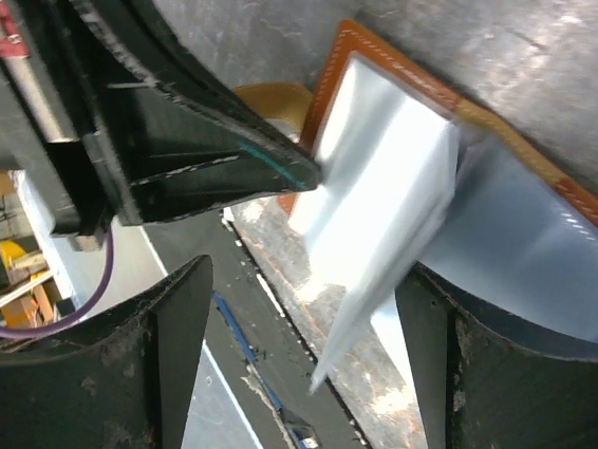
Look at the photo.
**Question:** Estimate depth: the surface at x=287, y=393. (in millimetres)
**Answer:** 276

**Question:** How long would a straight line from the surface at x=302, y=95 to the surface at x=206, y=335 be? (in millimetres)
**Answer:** 222

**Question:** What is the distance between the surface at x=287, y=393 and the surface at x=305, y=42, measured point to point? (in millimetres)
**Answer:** 214

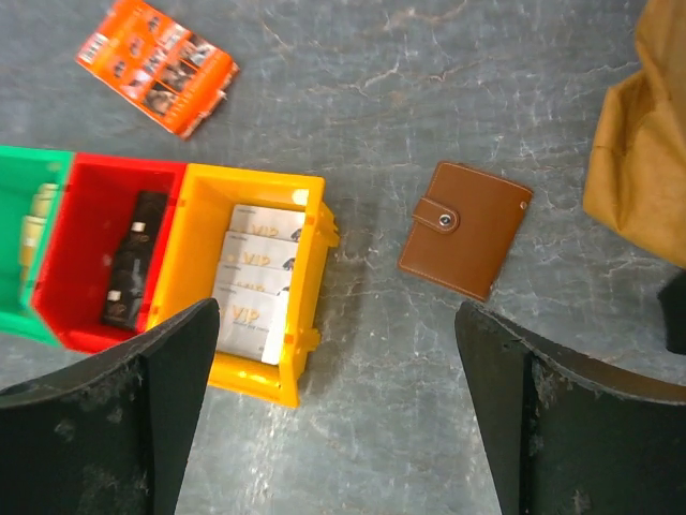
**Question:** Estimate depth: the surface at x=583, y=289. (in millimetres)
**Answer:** 333

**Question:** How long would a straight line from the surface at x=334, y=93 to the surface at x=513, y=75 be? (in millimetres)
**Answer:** 168

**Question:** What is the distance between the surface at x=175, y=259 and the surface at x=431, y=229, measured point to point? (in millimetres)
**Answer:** 211

